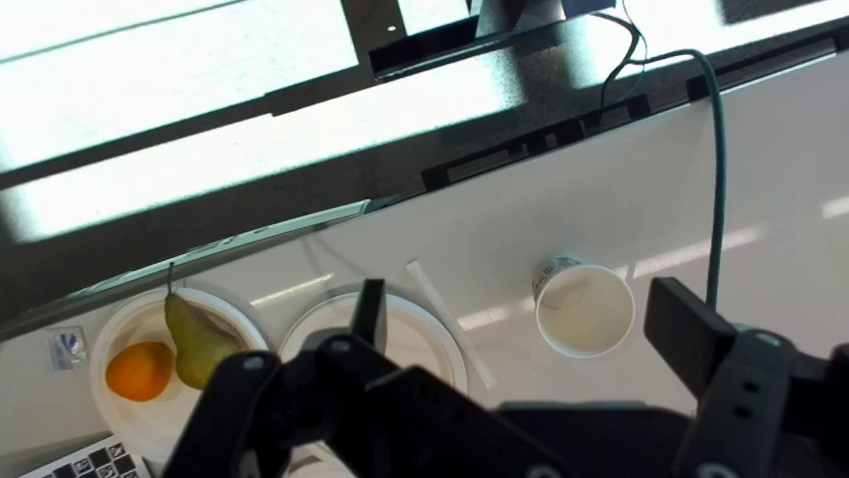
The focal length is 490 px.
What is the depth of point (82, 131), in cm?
148.1
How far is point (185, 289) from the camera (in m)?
0.573
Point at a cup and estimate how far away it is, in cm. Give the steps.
Pixel: (584, 311)
Edge pixels: (569, 355), (592, 264)
Apparent size = sqrt((592 - 569)^2 + (355 - 264)^2) = 94 px
True size: about 9.3 cm
Distance from the camera = focal length * true size / apparent size = 490 * 9.3 / 94 = 48.5 cm
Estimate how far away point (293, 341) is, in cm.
57.3
